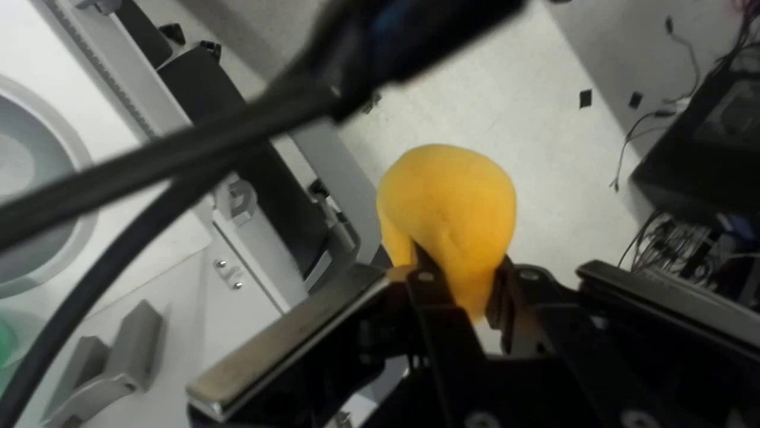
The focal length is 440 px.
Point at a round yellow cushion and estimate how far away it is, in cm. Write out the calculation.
Position in the image: (447, 201)
Opposite edges: (377, 200), (507, 248)
Apparent size = sqrt((507 - 377)^2 + (248 - 200)^2) = 139 px
Physical size ≈ 5.0 cm
Depth = focal length * physical size / apparent size = 440 * 5.0 / 139 = 15.8 cm
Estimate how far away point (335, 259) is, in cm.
78.3
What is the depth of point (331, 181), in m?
0.611
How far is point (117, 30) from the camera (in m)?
0.476
